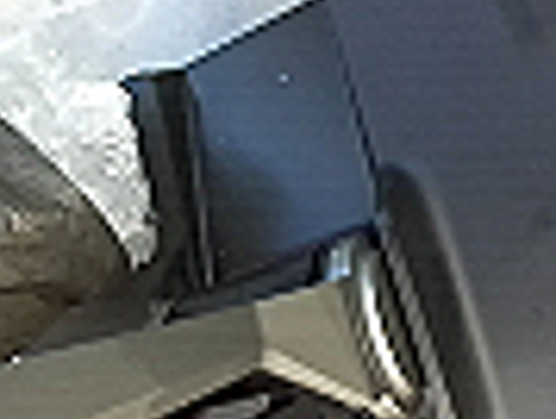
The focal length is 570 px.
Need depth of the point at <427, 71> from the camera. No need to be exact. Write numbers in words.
forty-two centimetres

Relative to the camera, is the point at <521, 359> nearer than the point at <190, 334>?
no

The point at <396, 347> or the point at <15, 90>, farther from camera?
the point at <15, 90>

